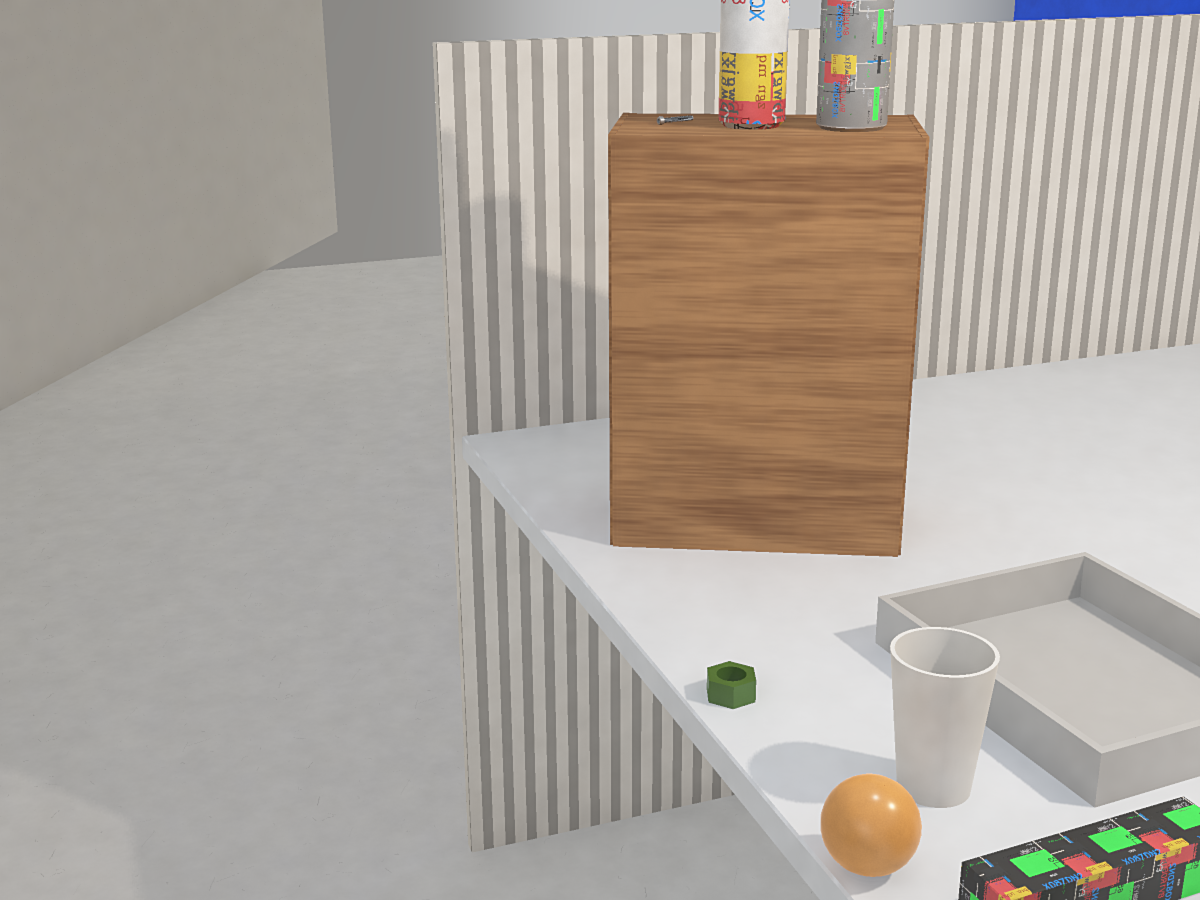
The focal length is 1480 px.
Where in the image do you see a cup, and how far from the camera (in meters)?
(940, 710), 1.027 meters

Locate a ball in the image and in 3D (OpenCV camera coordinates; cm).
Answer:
(870, 825), at (17.4, 24.2, 95.5)

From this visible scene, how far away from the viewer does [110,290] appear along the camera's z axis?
4.30 m

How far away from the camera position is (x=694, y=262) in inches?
54.82

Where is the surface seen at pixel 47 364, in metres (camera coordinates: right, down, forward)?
(-1.499, -0.232, 4.017)

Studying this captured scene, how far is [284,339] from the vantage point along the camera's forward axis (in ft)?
14.57

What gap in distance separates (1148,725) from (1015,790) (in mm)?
152

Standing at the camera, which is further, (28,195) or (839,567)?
(28,195)

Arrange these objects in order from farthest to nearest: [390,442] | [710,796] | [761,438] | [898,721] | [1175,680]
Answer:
[390,442] → [710,796] → [761,438] → [1175,680] → [898,721]

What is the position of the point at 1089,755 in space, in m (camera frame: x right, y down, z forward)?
(0.350, 0.219, 1.059)

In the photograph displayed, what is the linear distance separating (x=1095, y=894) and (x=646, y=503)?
0.65 metres

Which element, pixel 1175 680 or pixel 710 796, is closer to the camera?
pixel 1175 680

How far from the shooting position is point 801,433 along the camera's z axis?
1.44 meters

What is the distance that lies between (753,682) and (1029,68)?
1.09m

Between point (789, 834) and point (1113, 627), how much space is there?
17.32 inches

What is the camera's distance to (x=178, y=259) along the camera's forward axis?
467.9 centimetres

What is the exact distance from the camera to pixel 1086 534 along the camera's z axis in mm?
1522

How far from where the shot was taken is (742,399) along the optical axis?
56.45 inches

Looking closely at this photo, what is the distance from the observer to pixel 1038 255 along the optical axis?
2.03 m
